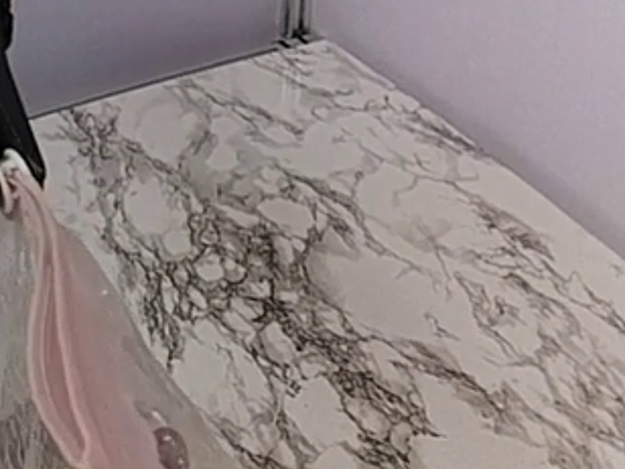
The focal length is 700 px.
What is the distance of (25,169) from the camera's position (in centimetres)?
17.3

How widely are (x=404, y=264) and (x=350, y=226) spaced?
63 mm

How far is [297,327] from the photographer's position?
531 millimetres

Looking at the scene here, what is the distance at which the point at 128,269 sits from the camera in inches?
21.90

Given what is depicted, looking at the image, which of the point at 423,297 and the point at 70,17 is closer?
the point at 423,297

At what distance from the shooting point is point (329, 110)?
764 millimetres

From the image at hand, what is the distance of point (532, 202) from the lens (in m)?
0.677

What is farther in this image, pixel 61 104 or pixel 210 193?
pixel 61 104

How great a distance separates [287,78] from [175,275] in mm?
342

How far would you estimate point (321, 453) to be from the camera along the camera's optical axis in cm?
45.3

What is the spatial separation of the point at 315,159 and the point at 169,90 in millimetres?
199

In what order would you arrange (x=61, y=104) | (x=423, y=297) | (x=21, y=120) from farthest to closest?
(x=61, y=104) → (x=423, y=297) → (x=21, y=120)

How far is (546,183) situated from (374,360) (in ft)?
0.999

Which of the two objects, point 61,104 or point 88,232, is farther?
point 61,104

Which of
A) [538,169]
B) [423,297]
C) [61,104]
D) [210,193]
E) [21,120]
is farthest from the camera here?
[61,104]

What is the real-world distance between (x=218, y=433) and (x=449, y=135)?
0.435 meters

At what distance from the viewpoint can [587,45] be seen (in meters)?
0.609

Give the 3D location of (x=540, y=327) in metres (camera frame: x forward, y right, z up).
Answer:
(0.557, 0.189, -0.077)

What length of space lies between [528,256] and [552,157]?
12.6 centimetres

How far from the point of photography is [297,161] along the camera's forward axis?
0.691 m

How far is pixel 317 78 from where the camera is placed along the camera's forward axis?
815mm

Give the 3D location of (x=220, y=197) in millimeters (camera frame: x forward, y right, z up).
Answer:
(635, -84, 33)

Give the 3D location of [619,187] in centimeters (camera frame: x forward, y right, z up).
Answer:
(62.9, 29.5, 3.9)
